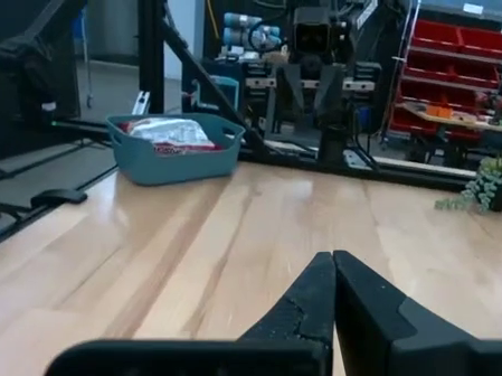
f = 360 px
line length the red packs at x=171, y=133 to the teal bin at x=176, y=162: 2 inches
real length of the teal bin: 8 inches
